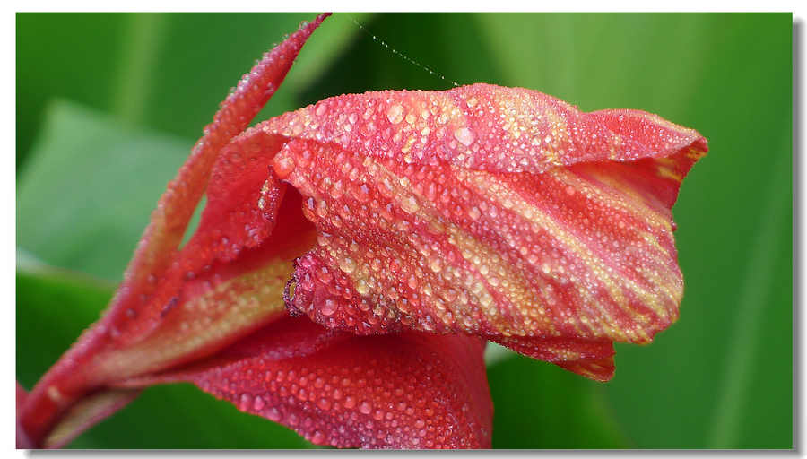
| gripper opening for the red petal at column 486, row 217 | 2.4 cm |
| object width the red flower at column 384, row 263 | 4.5 cm |
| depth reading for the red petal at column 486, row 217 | 10.3 cm |
